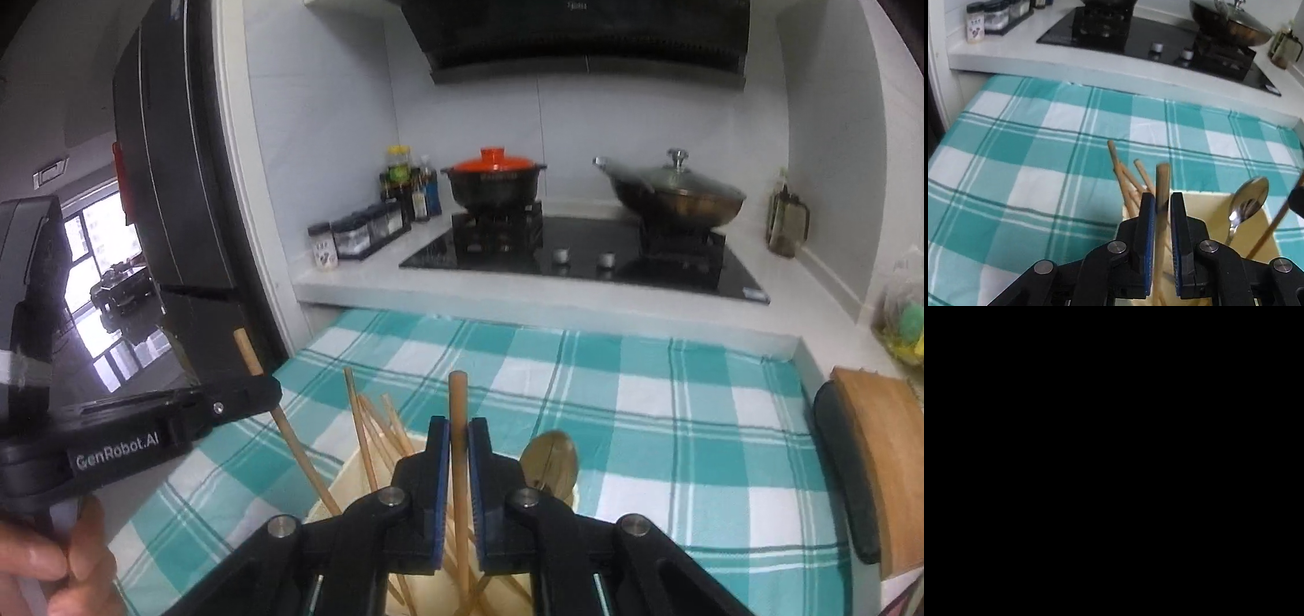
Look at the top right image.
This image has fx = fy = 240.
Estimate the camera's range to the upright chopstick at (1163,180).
0.099m
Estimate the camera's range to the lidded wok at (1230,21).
0.527m
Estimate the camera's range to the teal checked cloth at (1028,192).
0.336m
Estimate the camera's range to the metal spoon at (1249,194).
0.213m
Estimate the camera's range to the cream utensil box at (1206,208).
0.241m
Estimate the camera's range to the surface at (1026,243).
0.283m
